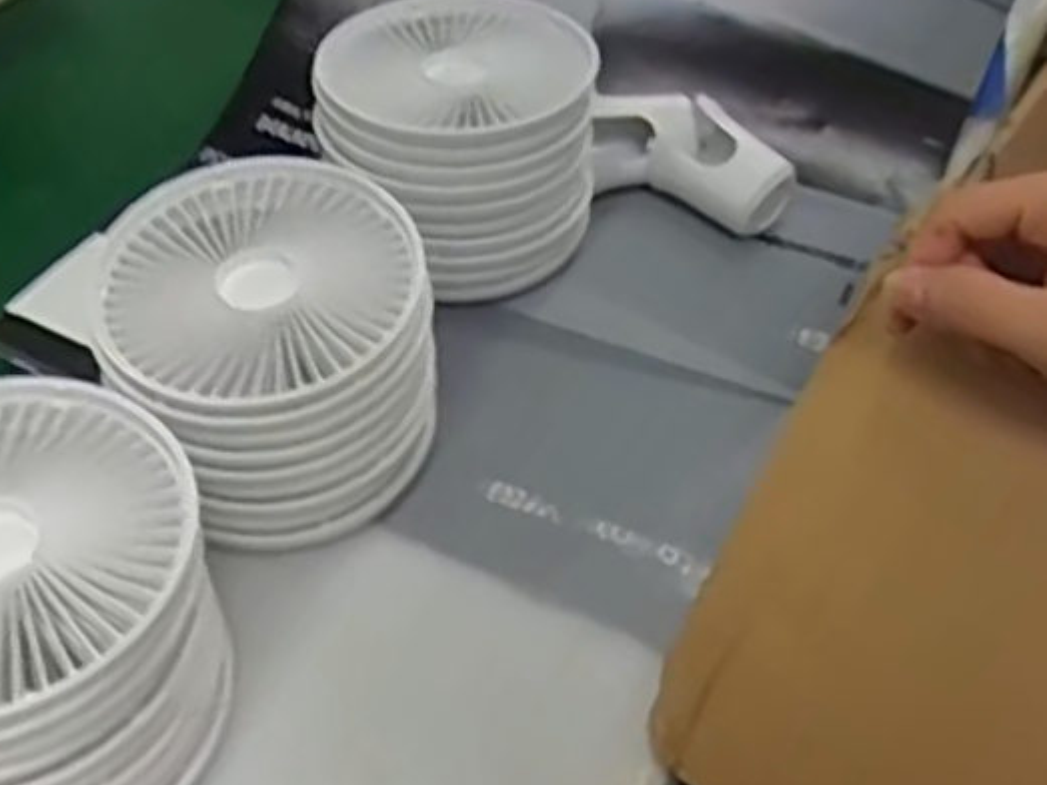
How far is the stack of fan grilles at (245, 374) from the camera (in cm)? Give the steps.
Edges: (263, 156), (263, 550)
True span ~ 16.6 cm
Apparent span = 550 - 156 = 394 px
Focal length ~ 1270 px
Distance = focal length * true span / apparent span = 1270 * 16.6 / 394 = 53.5 cm
